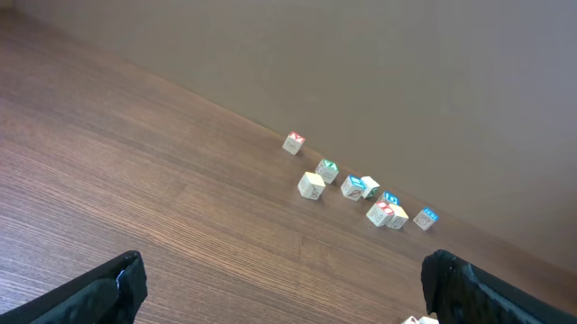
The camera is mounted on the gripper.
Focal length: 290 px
**Question:** For a 7.3 centimetres opening, is the animal cube @ (311, 184) narrow enough? Answer yes or no.
**Answer:** yes

**Question:** Calculate the distance from the airplane cube @ (353, 187) to the animal cube @ (311, 184). Tell me briefly.
**Answer:** A string stretched from the airplane cube @ (353, 187) to the animal cube @ (311, 184) would measure 10.5 centimetres.

**Question:** How far away does the animal cube @ (311, 184) sit from the point where this was shot? Tell me briefly.
**Answer:** The z-distance from the camera to the animal cube @ (311, 184) is 45.5 centimetres.

